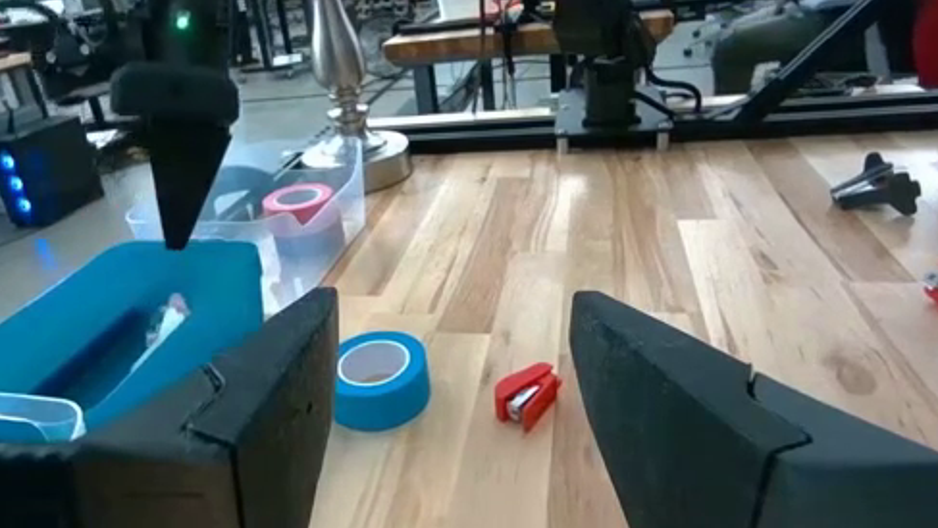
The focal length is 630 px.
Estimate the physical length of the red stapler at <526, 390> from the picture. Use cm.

4.2 cm

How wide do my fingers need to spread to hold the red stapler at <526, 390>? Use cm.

2.7 cm

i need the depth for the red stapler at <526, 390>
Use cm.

35.0 cm

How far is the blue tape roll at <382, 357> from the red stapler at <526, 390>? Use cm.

8.8 cm

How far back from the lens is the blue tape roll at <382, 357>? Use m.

0.380 m

